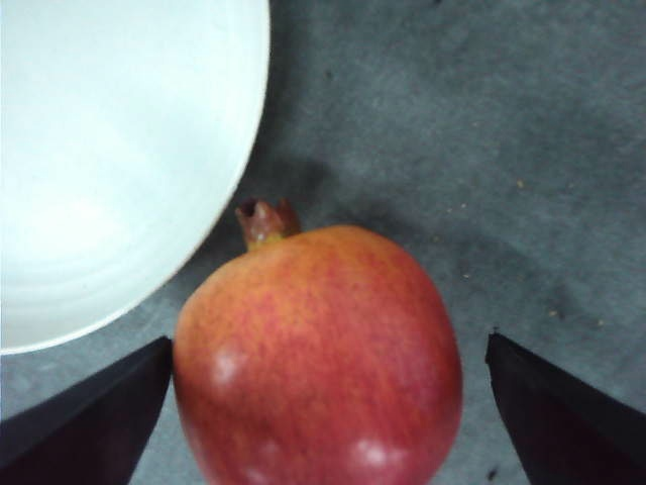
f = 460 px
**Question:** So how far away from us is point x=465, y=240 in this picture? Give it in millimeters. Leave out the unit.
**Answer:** 158

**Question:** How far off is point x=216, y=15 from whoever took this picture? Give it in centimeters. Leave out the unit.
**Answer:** 14.7

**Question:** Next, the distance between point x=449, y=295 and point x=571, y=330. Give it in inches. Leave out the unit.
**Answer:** 1.7

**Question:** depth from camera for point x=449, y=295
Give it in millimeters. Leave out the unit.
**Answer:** 160

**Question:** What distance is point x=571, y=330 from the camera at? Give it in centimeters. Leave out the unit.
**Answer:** 15.8

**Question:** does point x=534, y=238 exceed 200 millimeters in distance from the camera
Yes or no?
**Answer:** No

